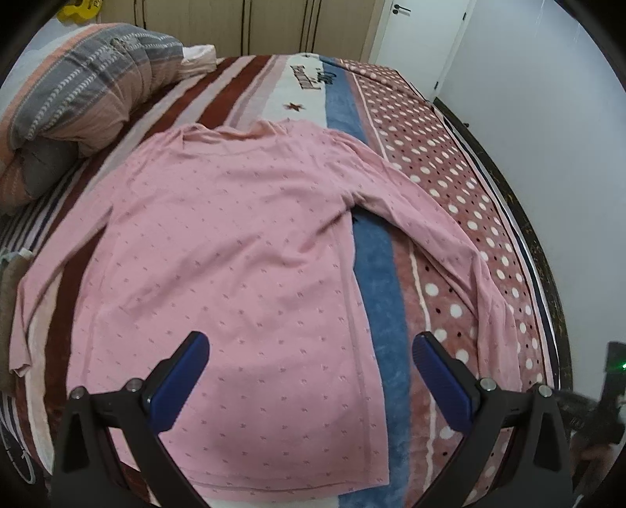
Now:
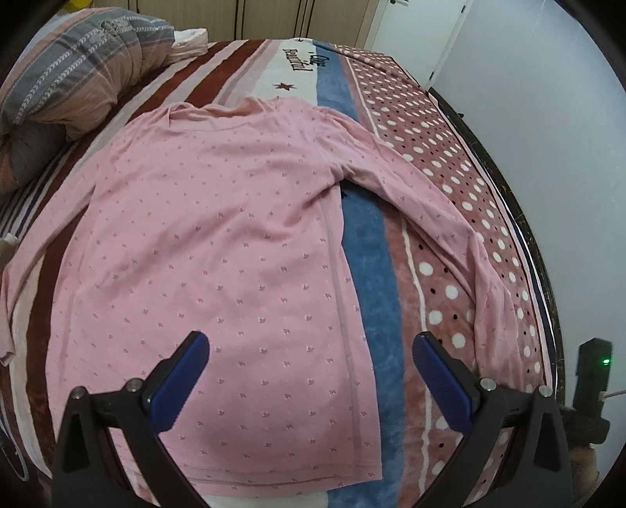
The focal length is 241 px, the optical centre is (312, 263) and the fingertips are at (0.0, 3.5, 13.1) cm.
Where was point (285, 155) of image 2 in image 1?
[297, 182]
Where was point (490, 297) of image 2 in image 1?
[492, 315]
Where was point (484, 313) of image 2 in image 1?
[487, 330]
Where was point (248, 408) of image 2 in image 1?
[268, 421]
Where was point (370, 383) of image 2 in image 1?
[379, 398]
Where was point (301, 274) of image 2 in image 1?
[316, 299]
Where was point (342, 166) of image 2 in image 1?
[352, 193]
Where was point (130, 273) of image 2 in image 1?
[154, 296]
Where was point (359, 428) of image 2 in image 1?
[369, 438]
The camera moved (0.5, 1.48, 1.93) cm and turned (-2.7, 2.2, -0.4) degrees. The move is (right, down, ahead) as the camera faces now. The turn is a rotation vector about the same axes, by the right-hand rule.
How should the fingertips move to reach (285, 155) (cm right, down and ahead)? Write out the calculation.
In image 1: (297, 182)
Lens distortion: too large to triangulate
Depth by eye ≈ 29.6 cm
Right of the camera ≈ -3.6 cm
Down from the camera ≈ -14.3 cm
Offset = (right, down, depth) - fingertips = (-3.6, -14.3, 29.6) - (0.0, 3.5, 13.1) = (-3.6, -17.8, 16.5) cm
Between the fingers? no
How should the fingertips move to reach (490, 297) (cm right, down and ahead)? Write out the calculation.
In image 1: (492, 315)
Lens distortion: too large to triangulate
Depth by eye ≈ 23.6 cm
Right of the camera ≈ 22.1 cm
Down from the camera ≈ 4.3 cm
Offset = (right, down, depth) - fingertips = (22.1, 4.3, 23.6) - (0.0, 3.5, 13.1) = (22.1, 0.8, 10.5) cm
Between the fingers? no
